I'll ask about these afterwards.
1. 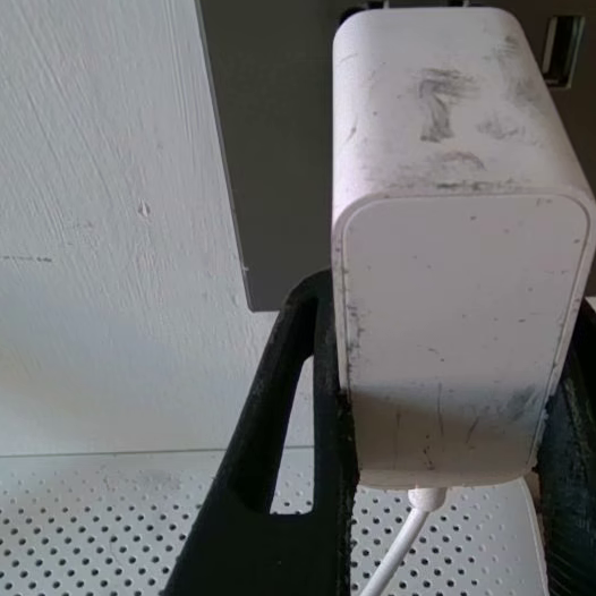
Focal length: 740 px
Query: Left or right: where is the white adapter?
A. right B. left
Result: A
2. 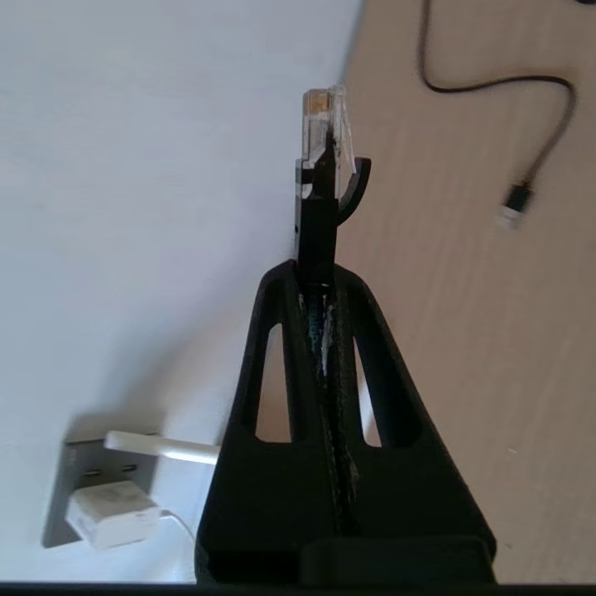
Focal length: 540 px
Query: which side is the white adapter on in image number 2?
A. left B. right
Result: A
